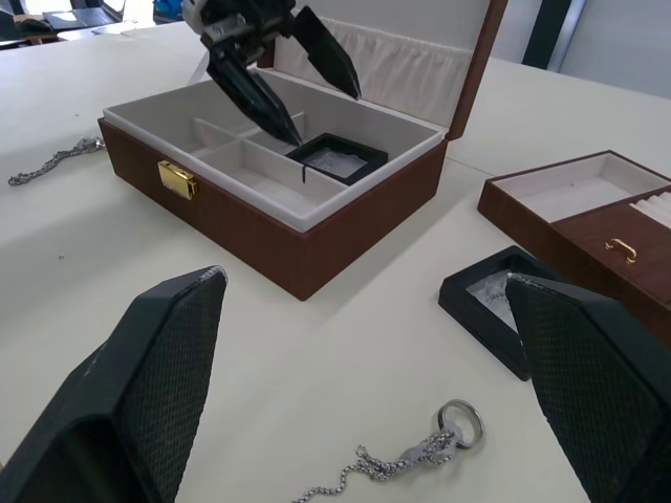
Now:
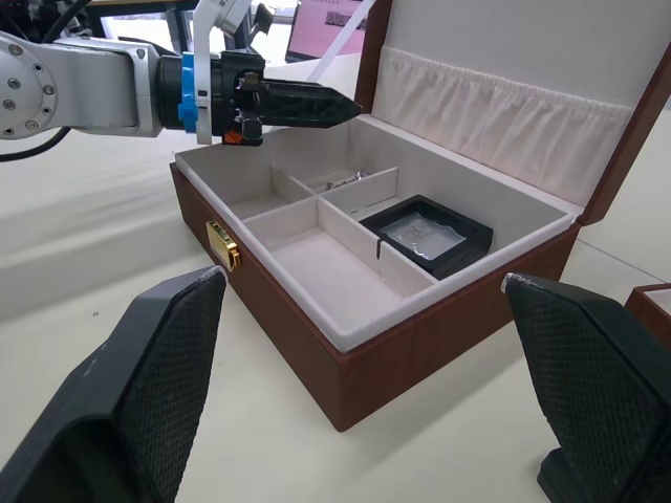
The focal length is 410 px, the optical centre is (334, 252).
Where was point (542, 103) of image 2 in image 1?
[413, 50]
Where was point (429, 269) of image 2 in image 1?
[346, 183]
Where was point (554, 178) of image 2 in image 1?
[426, 109]
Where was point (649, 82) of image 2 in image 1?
[481, 32]
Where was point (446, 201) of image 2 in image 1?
[348, 135]
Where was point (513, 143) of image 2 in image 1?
[395, 83]
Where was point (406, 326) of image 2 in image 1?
[341, 212]
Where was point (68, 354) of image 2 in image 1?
[48, 290]
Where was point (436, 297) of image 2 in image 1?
[358, 192]
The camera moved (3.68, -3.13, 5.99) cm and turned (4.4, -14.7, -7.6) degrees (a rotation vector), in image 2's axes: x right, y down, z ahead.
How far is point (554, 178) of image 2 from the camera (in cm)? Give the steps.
In image 1: (426, 109)
Lens distortion: small
Corrected for the turn = (426, 109) rotated by (-4.4, 14.7, 7.6) degrees = (560, 152)
Disparity in y = 152 - 178 = -26 px
Pixels from centre = 152 - 252 = -100 px
Depth = (focal length × move down - pixels from centre × move ahead) / disparity = (410 × (-3.13) - (-100) × 5.99) / (-26) = (-1283.3 - (-599)) / (-26) = -684.3 / (-26) = 26.3 cm
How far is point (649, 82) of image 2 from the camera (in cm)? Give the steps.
In image 1: (481, 32)
Lens distortion: too large to triangulate
Depth by eye ≈ 20.0 cm
